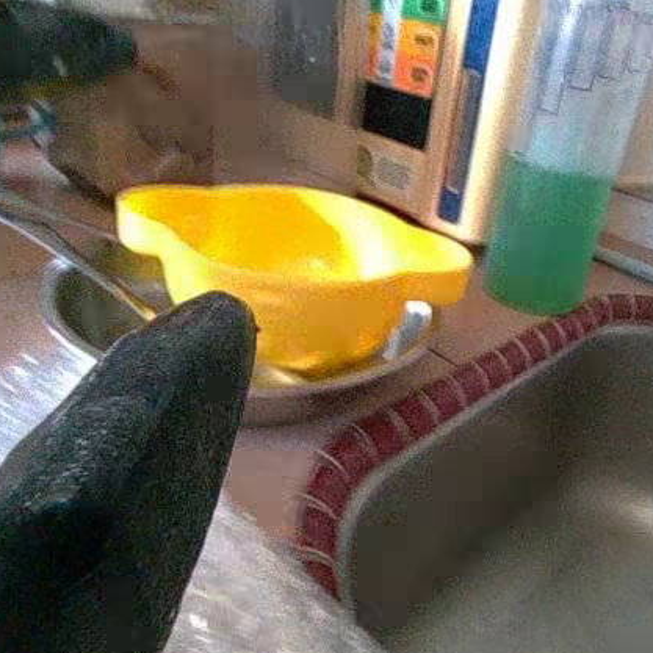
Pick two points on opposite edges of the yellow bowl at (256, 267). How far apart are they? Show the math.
Actual size ≈ 11.6 cm
Endpoints: (117, 233), (403, 304)
Apparent size = √((403 - 117)² + (304 - 233)²) = 295 px
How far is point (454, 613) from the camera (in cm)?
32.9
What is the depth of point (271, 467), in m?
0.217
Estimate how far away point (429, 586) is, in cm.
31.2
